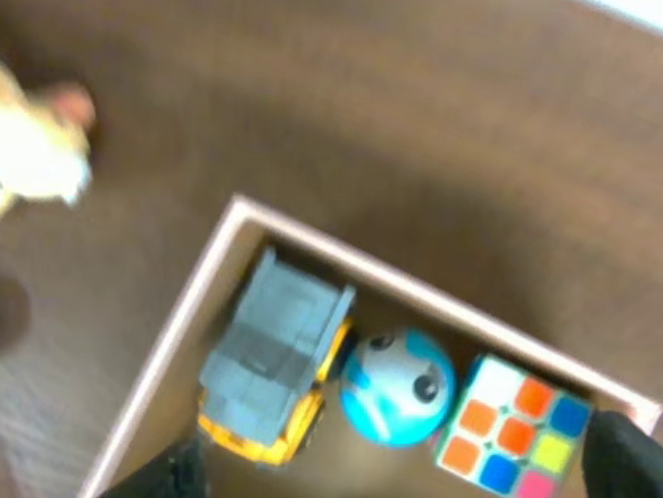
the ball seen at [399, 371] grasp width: 5.7 cm
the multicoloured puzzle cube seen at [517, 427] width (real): 5.8 cm
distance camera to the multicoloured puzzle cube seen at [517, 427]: 24.1 cm
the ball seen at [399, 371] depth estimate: 24.7 cm
